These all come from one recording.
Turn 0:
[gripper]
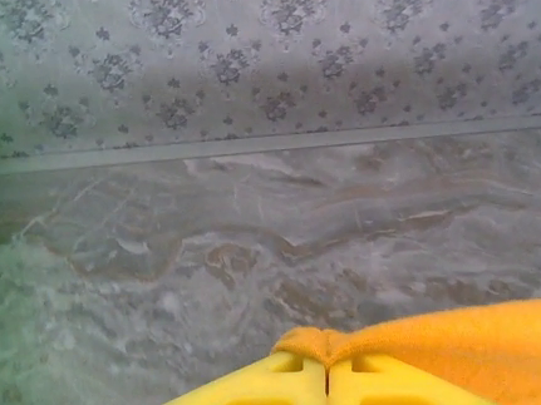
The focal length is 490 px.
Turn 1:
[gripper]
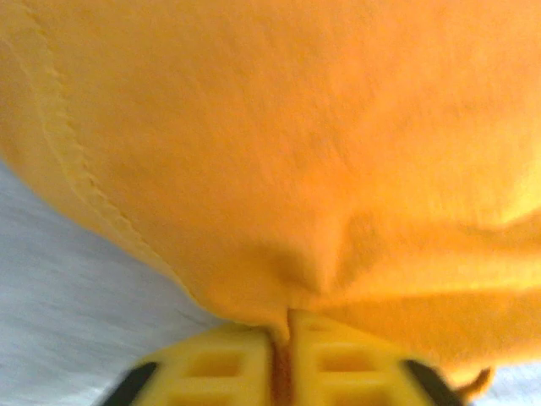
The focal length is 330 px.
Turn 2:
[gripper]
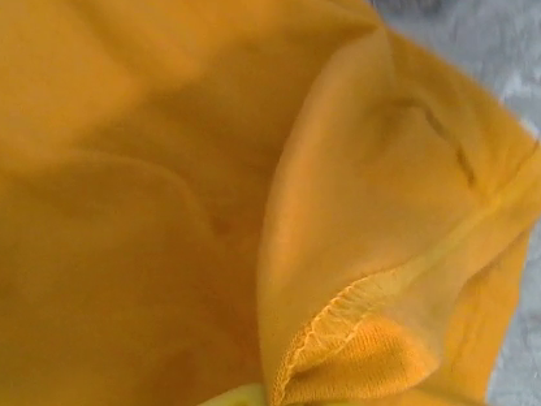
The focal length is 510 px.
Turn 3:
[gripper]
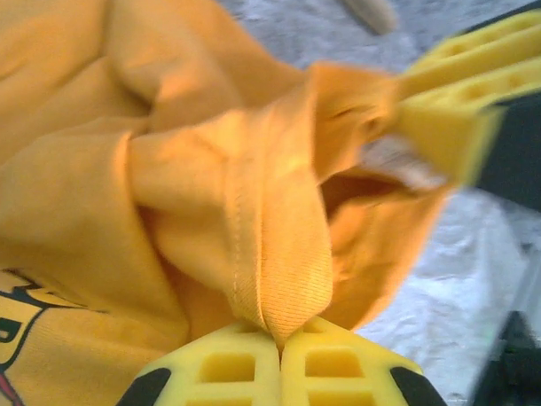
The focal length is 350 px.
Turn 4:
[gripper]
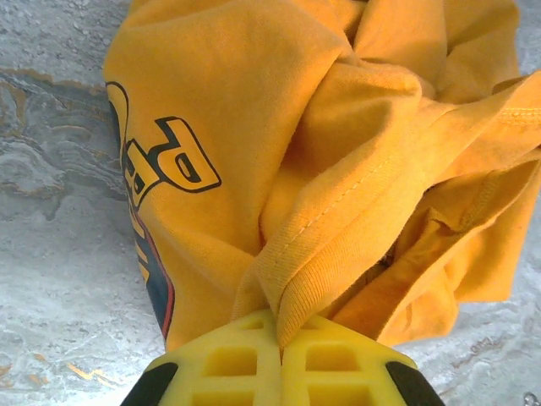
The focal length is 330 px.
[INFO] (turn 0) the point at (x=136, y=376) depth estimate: 17.1 inches.
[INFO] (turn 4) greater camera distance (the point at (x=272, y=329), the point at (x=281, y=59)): The point at (x=281, y=59).
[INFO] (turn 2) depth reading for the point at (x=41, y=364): 6.4 inches.
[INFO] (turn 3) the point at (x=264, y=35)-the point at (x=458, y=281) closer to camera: The point at (x=264, y=35).
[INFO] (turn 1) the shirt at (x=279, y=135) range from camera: 3.1 inches.
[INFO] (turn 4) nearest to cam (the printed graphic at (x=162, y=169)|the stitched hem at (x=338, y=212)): The stitched hem.
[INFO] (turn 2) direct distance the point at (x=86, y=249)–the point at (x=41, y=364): 1.6 inches.
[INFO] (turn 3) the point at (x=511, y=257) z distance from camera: 21.6 inches.
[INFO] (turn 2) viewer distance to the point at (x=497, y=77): 11.6 inches.
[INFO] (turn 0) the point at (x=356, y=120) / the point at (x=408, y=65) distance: 3.9 inches.
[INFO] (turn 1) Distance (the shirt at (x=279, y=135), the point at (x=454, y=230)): 2.5 inches.
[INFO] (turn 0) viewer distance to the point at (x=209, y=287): 19.1 inches.
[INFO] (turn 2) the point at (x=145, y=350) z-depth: 6.9 inches.
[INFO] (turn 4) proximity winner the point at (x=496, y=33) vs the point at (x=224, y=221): The point at (x=224, y=221).
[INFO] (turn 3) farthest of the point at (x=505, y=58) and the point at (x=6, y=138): The point at (x=6, y=138).
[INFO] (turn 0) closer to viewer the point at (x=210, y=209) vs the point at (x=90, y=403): The point at (x=90, y=403).
